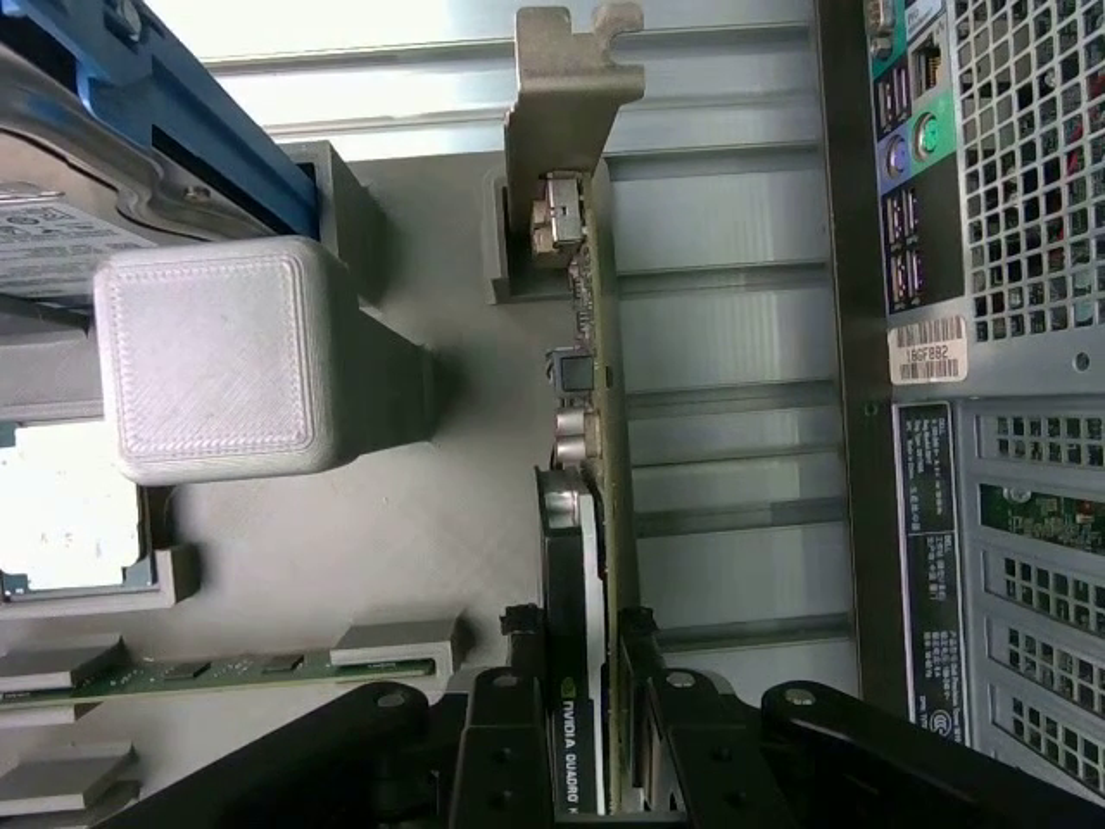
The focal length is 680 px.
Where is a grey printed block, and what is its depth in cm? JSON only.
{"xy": [216, 356], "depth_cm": 7.9}
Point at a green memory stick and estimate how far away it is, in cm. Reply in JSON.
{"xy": [175, 674], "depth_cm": 20.3}
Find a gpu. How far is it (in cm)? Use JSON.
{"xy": [574, 536], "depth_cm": 14.2}
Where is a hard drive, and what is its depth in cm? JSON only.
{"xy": [69, 225], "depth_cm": 13.0}
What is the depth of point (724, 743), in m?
0.086
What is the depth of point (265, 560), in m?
0.220
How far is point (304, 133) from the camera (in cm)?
22.3
